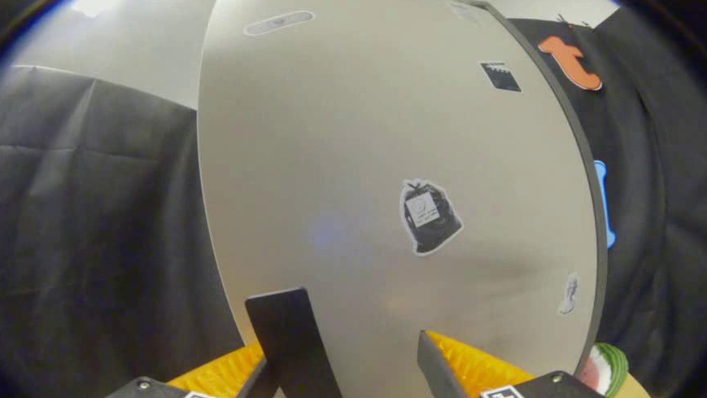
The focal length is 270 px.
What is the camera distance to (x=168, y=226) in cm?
67.3

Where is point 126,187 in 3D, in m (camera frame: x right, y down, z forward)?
(-0.664, -0.070, 0.574)

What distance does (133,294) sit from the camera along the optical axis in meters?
0.474

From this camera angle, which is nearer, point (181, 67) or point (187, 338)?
point (187, 338)

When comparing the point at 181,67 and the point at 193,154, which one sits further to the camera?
the point at 181,67

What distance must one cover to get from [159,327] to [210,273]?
0.276 m

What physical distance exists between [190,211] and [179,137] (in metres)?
0.358

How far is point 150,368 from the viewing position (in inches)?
15.51

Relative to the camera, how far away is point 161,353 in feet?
1.482

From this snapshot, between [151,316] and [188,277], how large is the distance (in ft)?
0.632

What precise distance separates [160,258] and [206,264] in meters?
0.167

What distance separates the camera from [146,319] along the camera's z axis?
1.549 ft

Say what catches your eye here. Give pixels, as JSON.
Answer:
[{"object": "shoe cabinet door", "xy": [387, 199]}]

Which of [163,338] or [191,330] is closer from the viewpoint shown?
[163,338]

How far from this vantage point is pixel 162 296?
553mm

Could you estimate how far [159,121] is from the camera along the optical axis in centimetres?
77.1

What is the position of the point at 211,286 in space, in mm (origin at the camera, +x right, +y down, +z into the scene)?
(-455, 304, 716)

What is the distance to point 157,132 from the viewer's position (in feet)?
2.462
